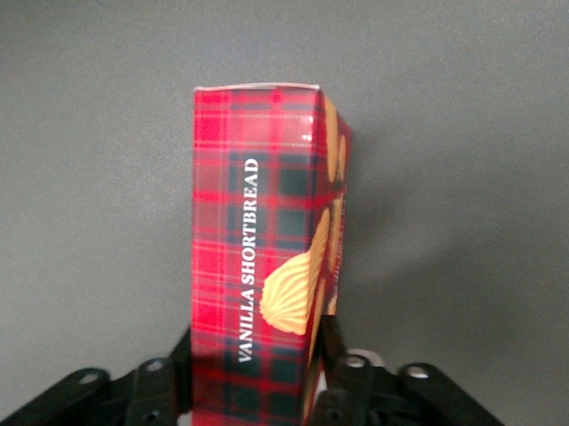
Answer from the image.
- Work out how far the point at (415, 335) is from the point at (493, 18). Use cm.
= 18.6
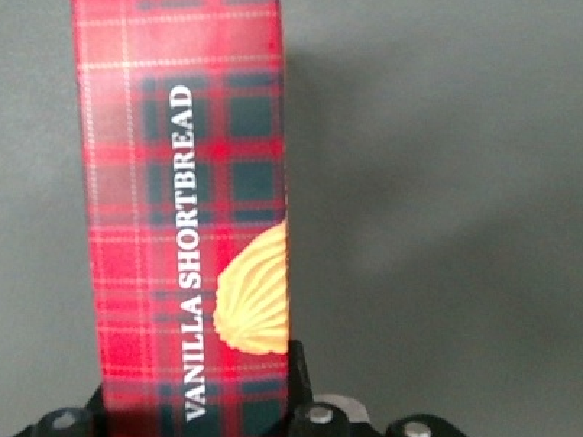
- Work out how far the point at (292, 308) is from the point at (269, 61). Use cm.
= 17.7
